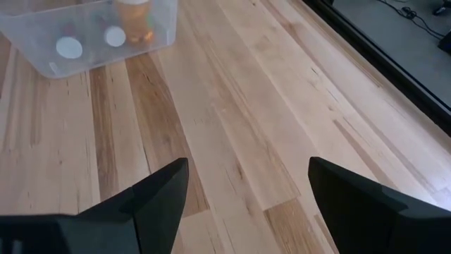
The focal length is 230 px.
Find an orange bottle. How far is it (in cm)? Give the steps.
Position in the image: (135, 20)
Endpoints: (121, 23), (150, 21)
Size in pixels = √((150 - 121)² + (23 - 21)²) = 29 px
Actual size ≈ 3.5 cm
Depth = focal length × actual size / size in pixels = 230 × 3.5 / 29 = 27.8 cm
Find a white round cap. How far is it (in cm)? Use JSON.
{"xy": [69, 48], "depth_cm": 25.0}
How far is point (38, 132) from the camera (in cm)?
22.7
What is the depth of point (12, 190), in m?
0.193
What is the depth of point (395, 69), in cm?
34.0
